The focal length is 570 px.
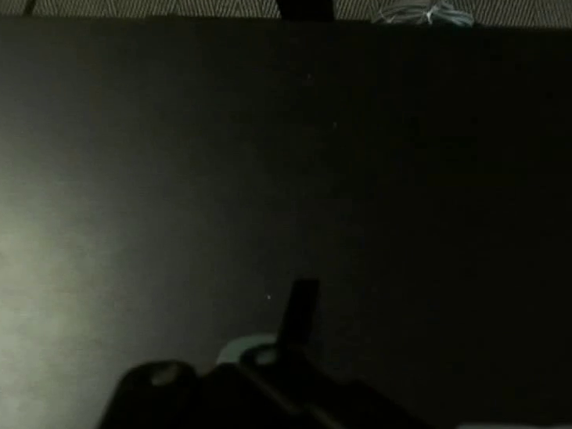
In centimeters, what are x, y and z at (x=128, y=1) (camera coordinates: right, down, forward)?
(-31.7, -43.8, 124.4)

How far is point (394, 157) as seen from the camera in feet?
1.273

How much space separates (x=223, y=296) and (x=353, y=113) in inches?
6.09

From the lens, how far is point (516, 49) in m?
0.376

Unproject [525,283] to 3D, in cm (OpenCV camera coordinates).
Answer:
(16.5, 4.8, 37.7)

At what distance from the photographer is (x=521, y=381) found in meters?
0.378

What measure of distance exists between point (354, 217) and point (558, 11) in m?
0.983

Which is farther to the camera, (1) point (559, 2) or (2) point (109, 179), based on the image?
(1) point (559, 2)

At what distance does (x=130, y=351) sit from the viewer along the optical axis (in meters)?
0.416

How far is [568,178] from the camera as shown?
37.2 centimetres

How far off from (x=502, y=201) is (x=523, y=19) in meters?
0.913

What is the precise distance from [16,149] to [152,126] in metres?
0.094

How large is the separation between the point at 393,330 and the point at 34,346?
0.248 metres

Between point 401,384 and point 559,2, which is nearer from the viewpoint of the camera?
point 401,384

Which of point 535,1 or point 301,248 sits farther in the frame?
point 535,1

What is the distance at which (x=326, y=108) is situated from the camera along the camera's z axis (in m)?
0.394

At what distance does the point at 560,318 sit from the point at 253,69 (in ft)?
0.893

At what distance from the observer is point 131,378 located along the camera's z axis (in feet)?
0.369

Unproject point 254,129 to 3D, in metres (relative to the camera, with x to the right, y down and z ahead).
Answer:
(-0.020, -0.058, 0.401)

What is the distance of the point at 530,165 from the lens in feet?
1.232

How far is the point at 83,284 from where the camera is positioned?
1.377 feet
